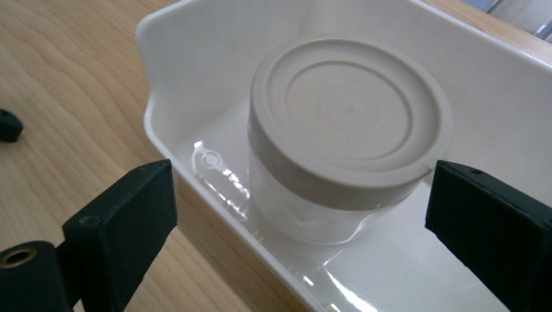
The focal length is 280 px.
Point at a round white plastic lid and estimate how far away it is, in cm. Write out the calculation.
Pixel: (352, 109)
Opposite edges: (255, 76), (447, 146)
Apparent span = √((447 − 255)² + (146 − 76)²) = 204 px
True span ≈ 7.7 cm
Distance = focal length × true span ÷ apparent span = 280 × 7.7 ÷ 204 = 10.6 cm
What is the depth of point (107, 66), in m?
0.233
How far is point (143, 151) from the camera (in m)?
0.195
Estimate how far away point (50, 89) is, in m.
0.216
